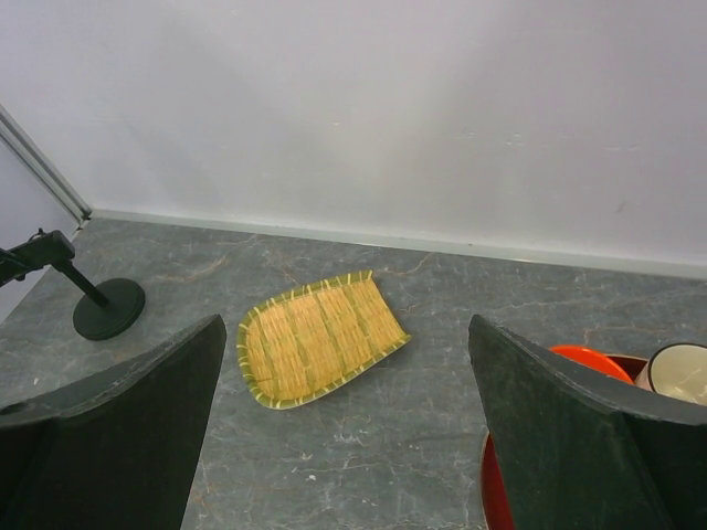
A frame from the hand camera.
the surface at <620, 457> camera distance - 0.066 m
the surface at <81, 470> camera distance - 0.071 m
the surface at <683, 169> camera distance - 0.490 m
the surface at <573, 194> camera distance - 0.556 m
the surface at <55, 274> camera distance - 0.773 m
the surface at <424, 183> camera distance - 0.608 m
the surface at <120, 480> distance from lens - 0.084 m
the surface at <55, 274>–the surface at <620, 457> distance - 0.912 m
